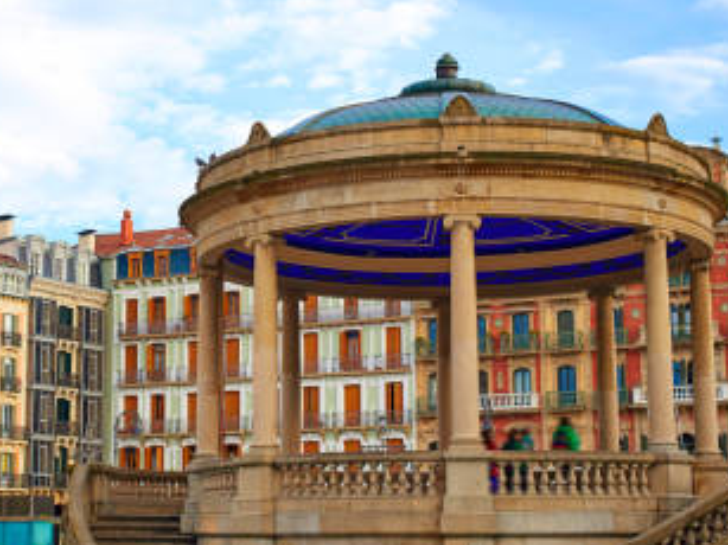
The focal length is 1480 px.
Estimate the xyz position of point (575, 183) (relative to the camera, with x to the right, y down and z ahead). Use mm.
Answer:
(3058, -1293, 21695)

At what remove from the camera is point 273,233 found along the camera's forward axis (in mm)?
22565

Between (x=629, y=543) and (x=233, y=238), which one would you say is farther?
(x=233, y=238)

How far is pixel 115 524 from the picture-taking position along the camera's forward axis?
24274mm

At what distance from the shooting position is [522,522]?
20.5m

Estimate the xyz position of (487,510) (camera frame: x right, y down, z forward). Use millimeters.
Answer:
(1681, 3260, 20372)

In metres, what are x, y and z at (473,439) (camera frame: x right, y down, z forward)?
(1.52, 2.34, 20.80)

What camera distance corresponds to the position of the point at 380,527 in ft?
67.9

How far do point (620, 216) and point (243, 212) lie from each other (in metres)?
5.73

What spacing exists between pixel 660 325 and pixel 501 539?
4.27 metres

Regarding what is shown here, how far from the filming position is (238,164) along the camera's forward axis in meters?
22.9

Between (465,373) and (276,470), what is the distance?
325 centimetres

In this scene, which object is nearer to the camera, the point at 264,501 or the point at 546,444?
the point at 264,501

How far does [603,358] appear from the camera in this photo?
27754 mm

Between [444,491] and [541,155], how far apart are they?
497 centimetres

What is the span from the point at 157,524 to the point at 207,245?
15.8ft

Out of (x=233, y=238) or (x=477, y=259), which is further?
(x=477, y=259)

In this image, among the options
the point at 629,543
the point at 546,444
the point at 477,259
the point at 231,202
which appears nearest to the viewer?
the point at 629,543

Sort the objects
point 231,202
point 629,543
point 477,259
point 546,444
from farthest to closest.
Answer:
point 546,444 > point 477,259 > point 231,202 > point 629,543

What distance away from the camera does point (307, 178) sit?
22095 millimetres

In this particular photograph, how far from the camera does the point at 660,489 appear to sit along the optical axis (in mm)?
21628

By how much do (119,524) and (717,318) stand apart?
55.3 m

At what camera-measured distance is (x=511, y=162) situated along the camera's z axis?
21337 millimetres
